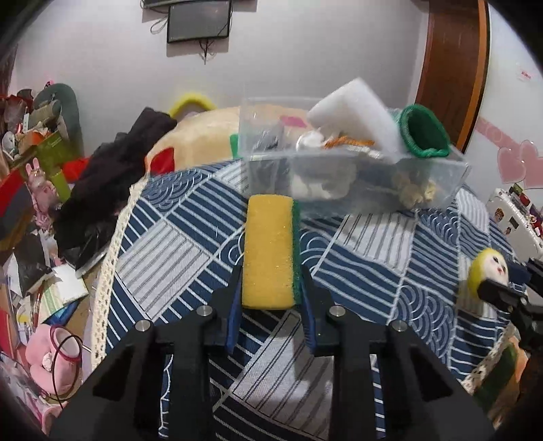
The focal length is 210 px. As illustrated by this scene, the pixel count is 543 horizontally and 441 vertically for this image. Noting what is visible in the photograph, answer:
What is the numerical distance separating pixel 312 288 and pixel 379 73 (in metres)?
2.077

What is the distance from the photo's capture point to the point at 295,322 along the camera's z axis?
0.130 metres

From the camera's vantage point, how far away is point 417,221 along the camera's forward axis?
7.45 inches

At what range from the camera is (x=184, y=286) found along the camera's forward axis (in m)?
0.143

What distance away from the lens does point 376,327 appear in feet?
0.223

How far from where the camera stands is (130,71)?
86.6 cm

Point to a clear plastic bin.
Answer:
[438, 179]

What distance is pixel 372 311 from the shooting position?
0.133 meters

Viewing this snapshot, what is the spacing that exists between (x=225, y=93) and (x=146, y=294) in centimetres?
145.5

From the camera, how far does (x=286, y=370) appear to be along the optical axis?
10.6 cm

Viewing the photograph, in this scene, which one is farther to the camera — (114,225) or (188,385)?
(114,225)

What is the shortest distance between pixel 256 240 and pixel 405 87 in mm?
2377

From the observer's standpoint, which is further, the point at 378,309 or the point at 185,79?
the point at 185,79

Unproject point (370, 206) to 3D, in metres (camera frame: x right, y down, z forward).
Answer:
(0.095, -0.013, 0.187)

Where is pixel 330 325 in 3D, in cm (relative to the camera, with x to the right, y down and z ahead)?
(2.3, 4.1, 7.2)

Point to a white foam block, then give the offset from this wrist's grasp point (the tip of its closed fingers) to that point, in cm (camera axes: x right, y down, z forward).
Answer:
[356,112], offset (6.6, -11.8, 0.7)

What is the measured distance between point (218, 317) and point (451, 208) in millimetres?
302

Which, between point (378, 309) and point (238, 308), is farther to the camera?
point (378, 309)

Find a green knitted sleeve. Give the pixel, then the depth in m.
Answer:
(424, 133), 0.138 m

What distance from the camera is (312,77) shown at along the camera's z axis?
1300 millimetres
